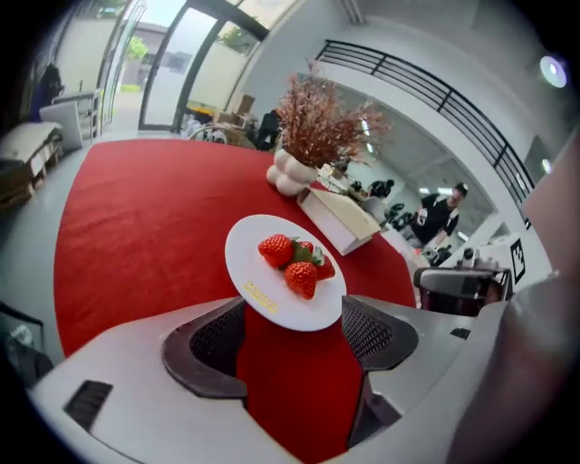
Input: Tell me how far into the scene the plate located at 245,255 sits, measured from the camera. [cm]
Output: 12.9
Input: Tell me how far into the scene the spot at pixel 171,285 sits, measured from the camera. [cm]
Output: 8.3
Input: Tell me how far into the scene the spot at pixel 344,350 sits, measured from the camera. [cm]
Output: 11.1
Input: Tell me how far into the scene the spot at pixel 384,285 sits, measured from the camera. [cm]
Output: 24.1
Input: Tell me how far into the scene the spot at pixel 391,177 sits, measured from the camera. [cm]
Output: 404.5
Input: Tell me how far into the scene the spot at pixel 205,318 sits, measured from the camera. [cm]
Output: 5.3
